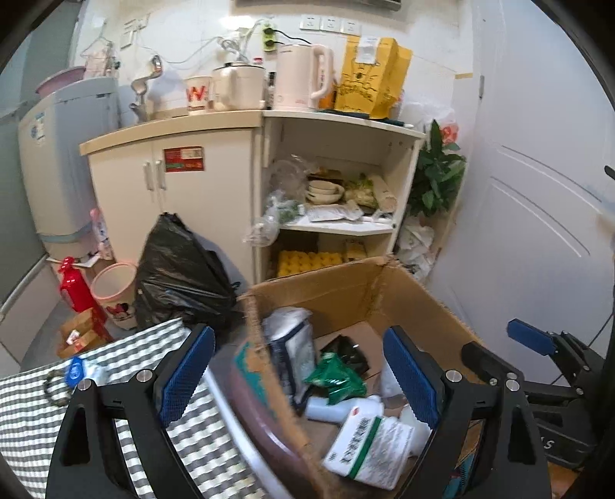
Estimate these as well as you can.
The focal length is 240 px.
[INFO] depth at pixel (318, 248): 114.7 cm.
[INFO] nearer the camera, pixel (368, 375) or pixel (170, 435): Pixel (170, 435).
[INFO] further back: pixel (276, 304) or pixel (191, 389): Pixel (276, 304).
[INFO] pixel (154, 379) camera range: 6.6 cm.
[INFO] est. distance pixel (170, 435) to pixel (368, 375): 29.6 cm.
